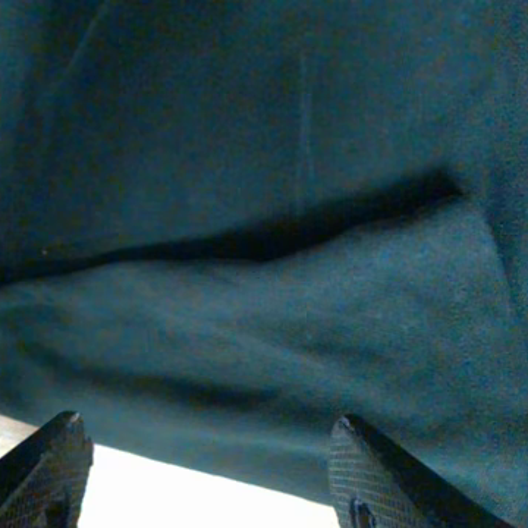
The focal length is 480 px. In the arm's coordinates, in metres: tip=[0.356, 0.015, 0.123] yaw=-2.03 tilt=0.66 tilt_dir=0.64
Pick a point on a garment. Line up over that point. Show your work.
Garment: at (210, 210)
Spot straight below the gripper: (384, 311)
Error right in the picture ≈ -0.090 m
Error up in the picture ≈ 0.039 m
Picture right, in the arm's axes = (cos(yaw), sin(yaw)) = (cos(-2.03), sin(-2.03)) = (-0.443, -0.896)
Picture up, in the arm's axes = (-sin(yaw), cos(yaw)) = (0.896, -0.443)
Move = error right × picture right + error up × picture up = -0.090 × (-0.443, -0.896) + 0.039 × (0.896, -0.443) = (0.075, 0.063) m
Goal = tip + move = (0.356, 0.015) + (0.075, 0.063) = (0.431, 0.078) m
Distance to move = √(0.075² + 0.063²) = 0.098 m
Lined up before the move (within 0.02 m)? 0.098 ≥ 0.02, so no
